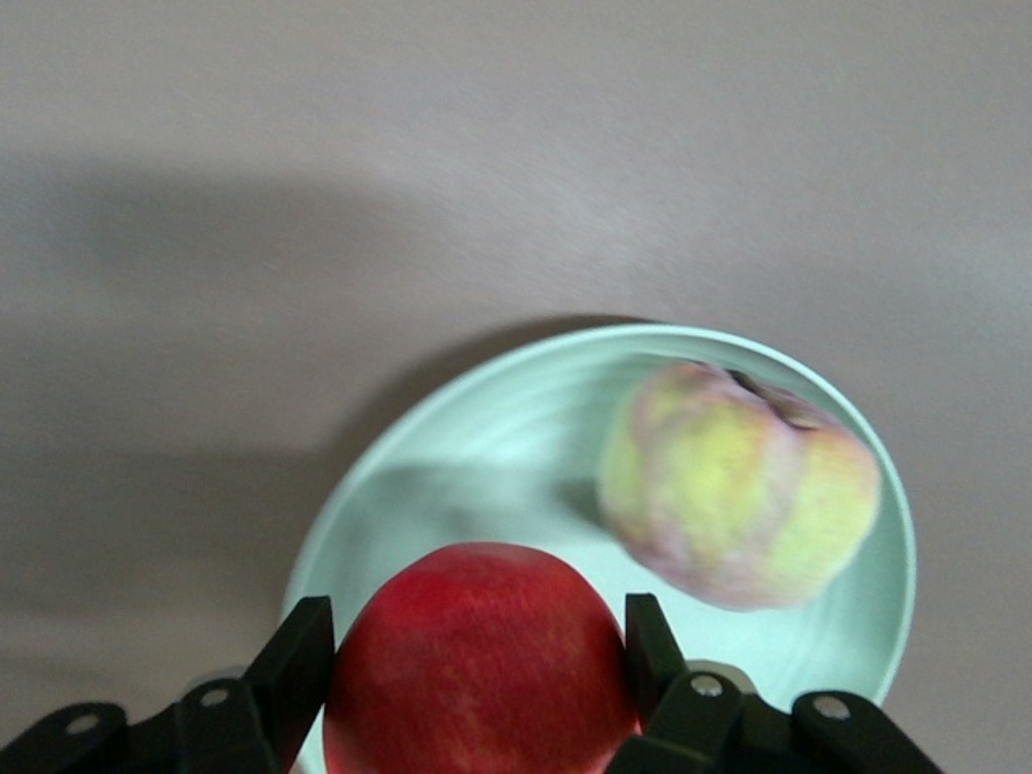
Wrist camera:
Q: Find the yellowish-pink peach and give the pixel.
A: (742,484)
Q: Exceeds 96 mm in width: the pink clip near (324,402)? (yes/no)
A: Not visible.
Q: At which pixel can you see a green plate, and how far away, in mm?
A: (486,450), 200 mm
